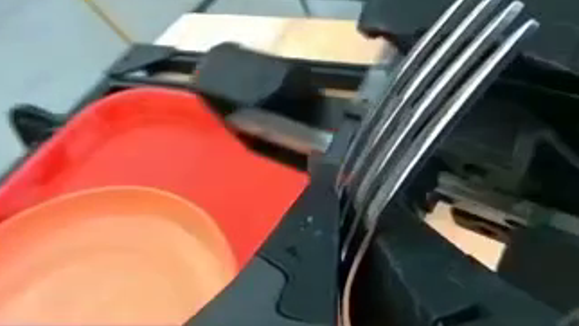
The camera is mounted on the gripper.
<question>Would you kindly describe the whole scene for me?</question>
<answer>This is a close-up, slightly blurry view from a camera mounted near a black gripper. A shiny metal fork points upward on the right, while a rounded orange item overlaps a bright red one on the left. A grey surface and a light wood-coloured piece can be seen behind them.</answer>
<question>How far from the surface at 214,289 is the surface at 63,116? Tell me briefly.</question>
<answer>Approximately 303 mm.</answer>
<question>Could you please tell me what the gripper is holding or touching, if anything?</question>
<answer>It appears to be a metal fork.</answer>
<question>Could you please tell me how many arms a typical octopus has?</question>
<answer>A typical octopus has eight arms.</answer>
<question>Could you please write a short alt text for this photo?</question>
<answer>A metal fork beside a black gripper, with a red tray-like object and an orange plate-like object to the left.</answer>
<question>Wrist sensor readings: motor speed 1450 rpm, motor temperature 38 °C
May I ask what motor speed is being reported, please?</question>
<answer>1450 rpm</answer>
